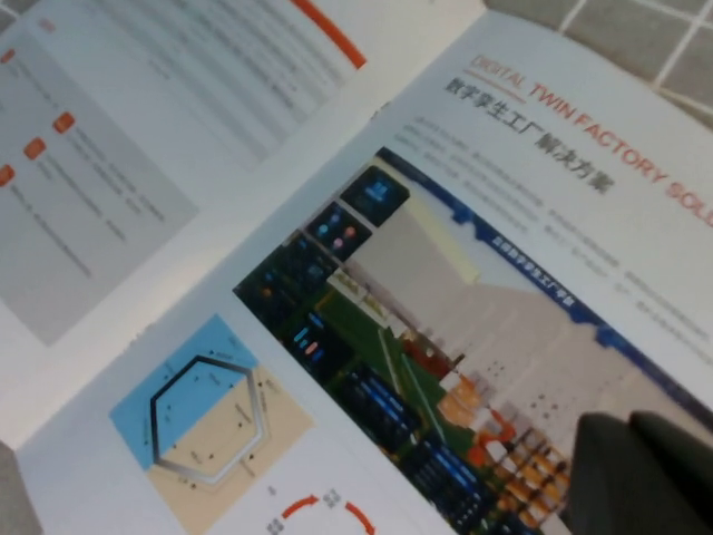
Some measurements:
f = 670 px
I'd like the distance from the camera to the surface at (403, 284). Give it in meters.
0.27m

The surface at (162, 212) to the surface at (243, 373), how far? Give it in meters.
0.08m

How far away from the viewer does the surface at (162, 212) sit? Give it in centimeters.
30cm

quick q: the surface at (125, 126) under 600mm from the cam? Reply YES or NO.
YES

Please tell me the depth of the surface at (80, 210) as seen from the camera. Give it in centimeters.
30cm

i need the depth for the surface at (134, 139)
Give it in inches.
12in

